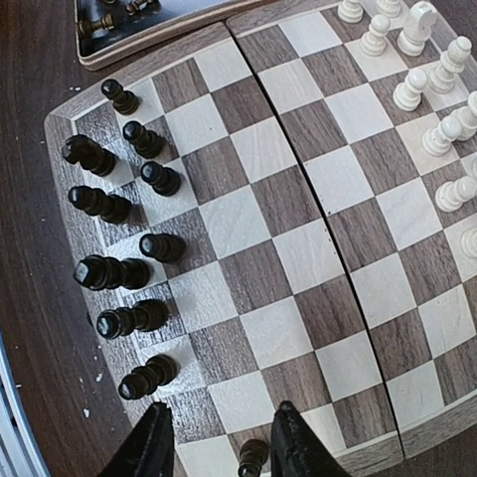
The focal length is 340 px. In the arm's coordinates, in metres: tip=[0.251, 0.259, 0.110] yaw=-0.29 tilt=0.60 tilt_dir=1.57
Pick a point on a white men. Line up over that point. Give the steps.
White men: at (466, 126)
Where the gripper would land: (248, 364)
Gap right in the picture ≈ 0.125 m
Gap up in the picture ≈ 0.117 m
Picture right, in the arm's axes = (cos(yaw), sin(yaw)) = (cos(-0.29), sin(-0.29)) = (0.958, -0.286)
Picture up, in the arm's axes = (-sin(yaw), cos(yaw)) = (0.286, 0.958)
Move = gap right × picture right + gap up × picture up = 0.125 × (0.958, -0.286) + 0.117 × (0.286, 0.958) = (0.153, 0.076) m
Goal = tip + move = (0.251, 0.259) + (0.153, 0.076) = (0.404, 0.335) m
Distance to move = √(0.153² + 0.076²) = 0.171 m
Lined up to begin with (within 0.02 m)? 0.171 ≥ 0.02, so no
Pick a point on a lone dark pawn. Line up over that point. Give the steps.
Lone dark pawn: at (252, 460)
Where the gripper would land: (248, 364)
Gap right in the picture ≈ 0.004 m
Gap up in the picture ≈ -0.048 m
Picture right, in the arm's axes = (cos(yaw), sin(yaw)) = (cos(-0.29), sin(-0.29)) = (0.958, -0.286)
Picture up, in the arm's axes = (-sin(yaw), cos(yaw)) = (0.286, 0.958)
Move = gap right × picture right + gap up × picture up = 0.004 × (0.958, -0.286) + (-0.048) × (0.286, 0.958) = (-0.010, -0.047) m
Goal = tip + move = (0.251, 0.259) + (-0.010, -0.047) = (0.241, 0.212) m
Distance to move = √((-0.010)² + (-0.047)²) = 0.048 m
Lined up to begin with (within 0.02 m)? 0.048 ≥ 0.02, so no
